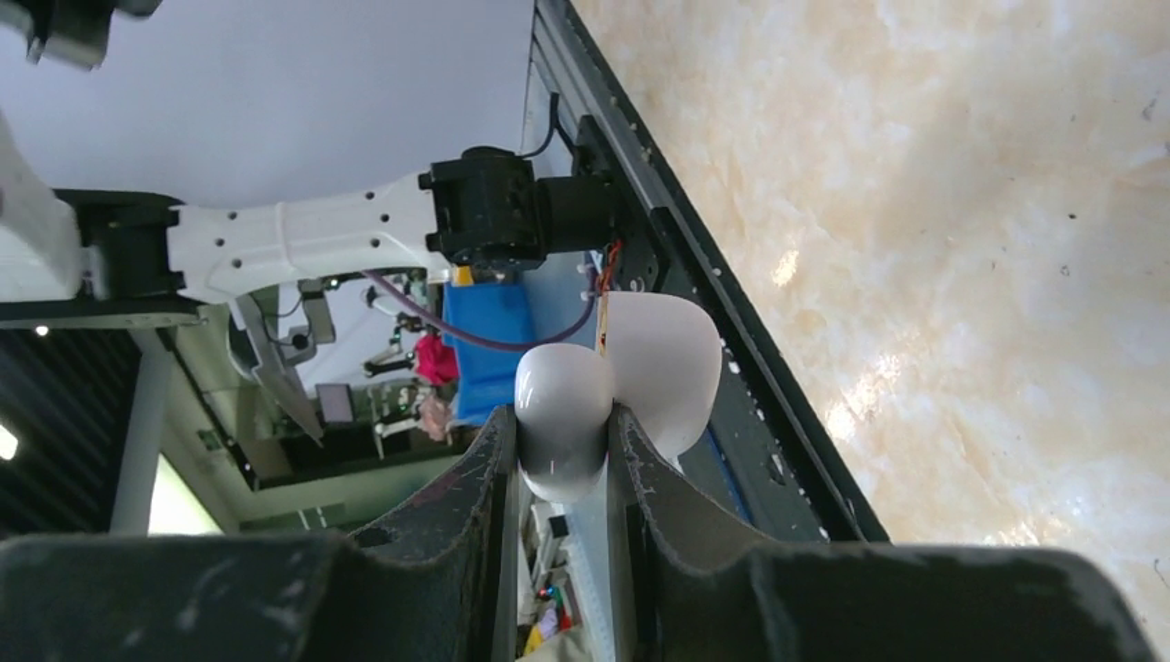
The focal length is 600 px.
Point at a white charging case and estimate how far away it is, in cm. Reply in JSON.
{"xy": [566, 414], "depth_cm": 12.6}
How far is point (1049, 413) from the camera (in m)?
0.189
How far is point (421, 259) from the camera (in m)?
0.449
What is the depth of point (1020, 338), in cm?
19.4
